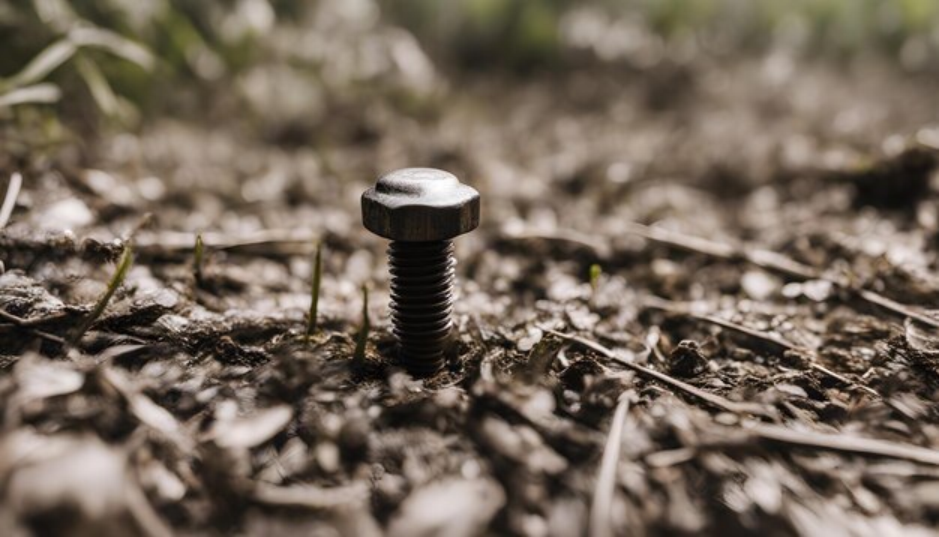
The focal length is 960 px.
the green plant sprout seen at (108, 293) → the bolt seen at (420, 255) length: 4.7 centimetres
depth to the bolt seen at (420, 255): 14.9 centimetres
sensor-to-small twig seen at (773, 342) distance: 16.1 centimetres
